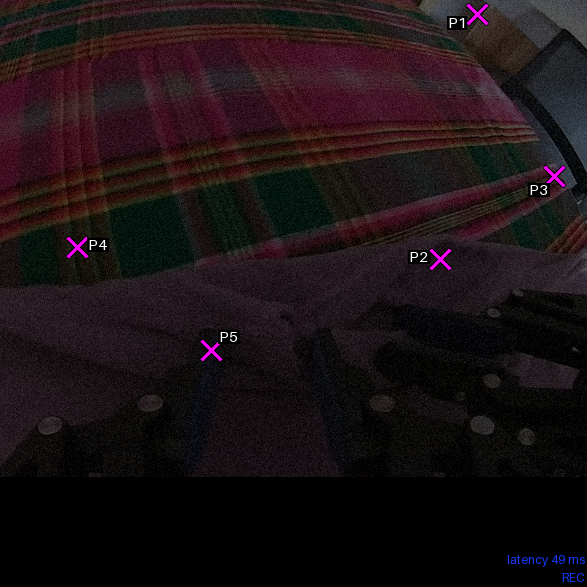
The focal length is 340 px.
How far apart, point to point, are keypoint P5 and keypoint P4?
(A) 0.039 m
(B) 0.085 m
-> B
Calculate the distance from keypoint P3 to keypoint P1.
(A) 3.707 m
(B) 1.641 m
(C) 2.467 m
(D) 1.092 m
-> D
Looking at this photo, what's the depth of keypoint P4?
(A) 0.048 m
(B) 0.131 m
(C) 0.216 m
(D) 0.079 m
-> B
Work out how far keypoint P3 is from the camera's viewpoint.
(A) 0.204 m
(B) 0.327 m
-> B
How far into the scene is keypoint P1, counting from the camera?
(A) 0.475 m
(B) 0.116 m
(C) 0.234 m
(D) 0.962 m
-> D
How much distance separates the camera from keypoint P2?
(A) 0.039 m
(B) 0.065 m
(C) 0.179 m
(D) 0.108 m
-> C
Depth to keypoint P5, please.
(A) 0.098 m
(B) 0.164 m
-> A
